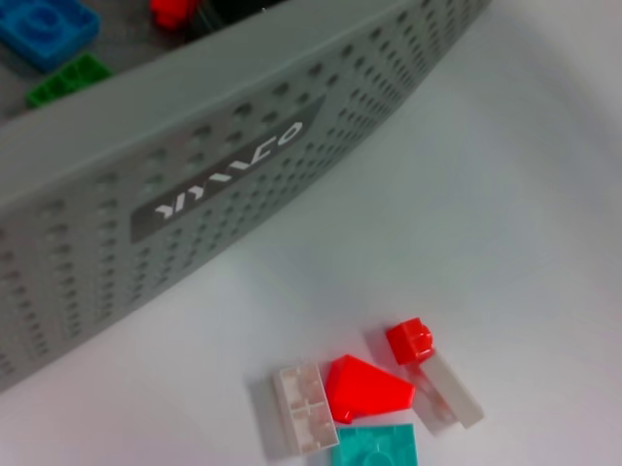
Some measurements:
Compare the spot at pixel (122, 82) with the spot at pixel (562, 101): which one is closer to the camera?
a: the spot at pixel (122, 82)
b: the spot at pixel (562, 101)
a

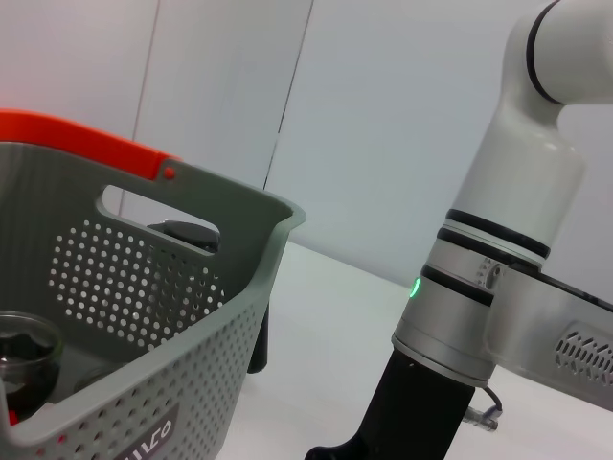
Compare the spot at pixel (572, 218) with the spot at pixel (238, 211): which one is closer to the camera?
a: the spot at pixel (572, 218)
b: the spot at pixel (238, 211)
b

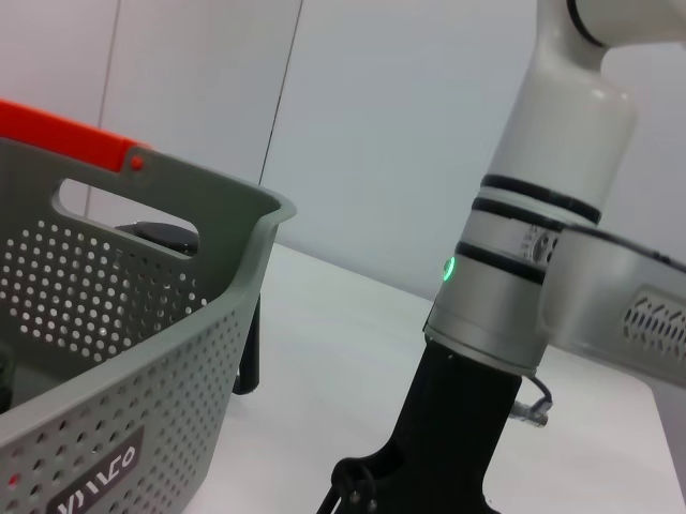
Compare the spot at pixel (43, 180) with the spot at pixel (431, 366): which one is closer to the camera?
a: the spot at pixel (43, 180)
b: the spot at pixel (431, 366)
b

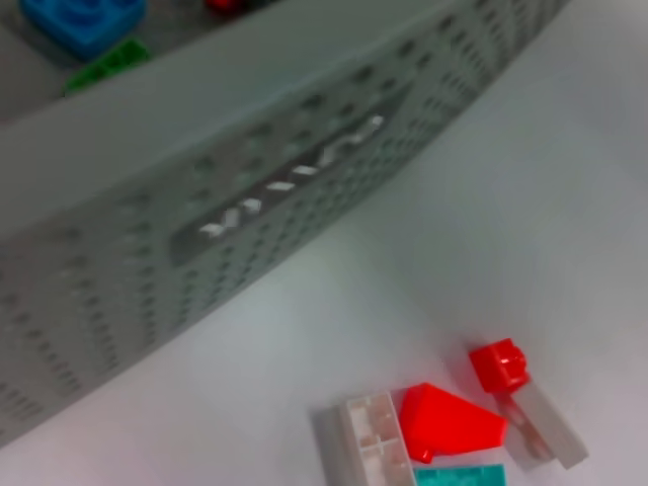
Compare the spot at pixel (407, 153) with the spot at pixel (180, 252): which one is closer to the camera?
a: the spot at pixel (407, 153)
b: the spot at pixel (180, 252)
b

